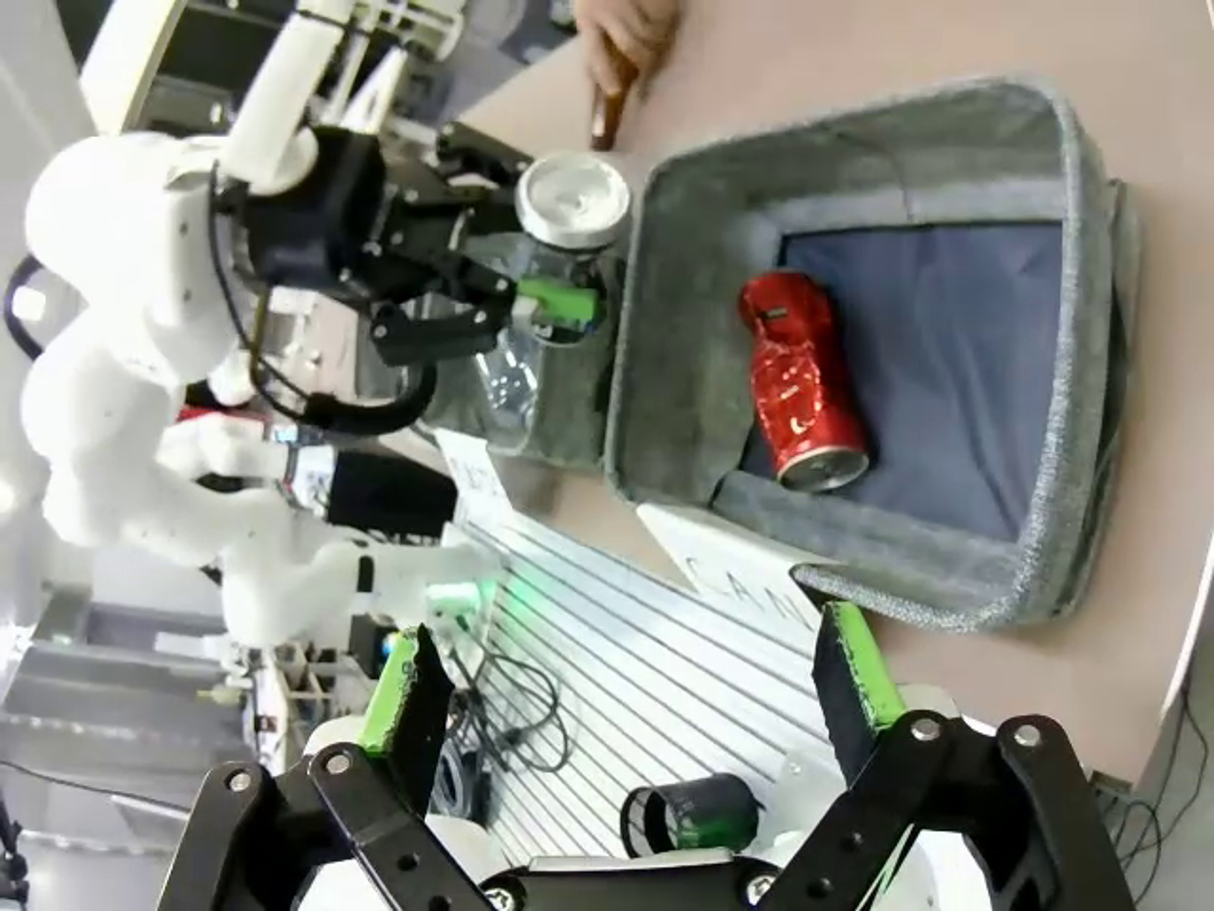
> Camera distance of the red can at pixel (810, 426) (centimeters)? Reply in plain English.
Estimated at 36.1 cm.
> Okay, and how long is the red can at pixel (810, 426) (centimeters)? Reply in plain English.
It comes to about 13.0 cm.
